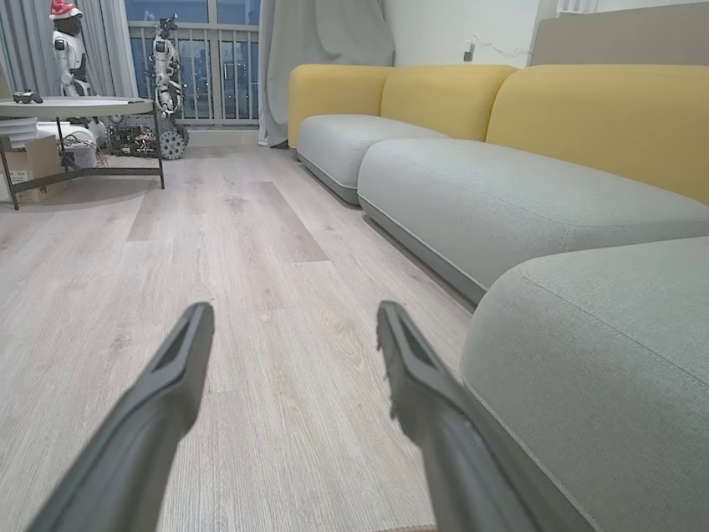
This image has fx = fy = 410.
distant one of the surface at column 426, row 291, the surface at column 705, row 489	surface at column 426, row 291
the surface at column 686, row 416 range from camera (m)	0.427
the surface at column 458, row 45/the surface at column 118, row 381 closer to camera	surface at column 118, row 381
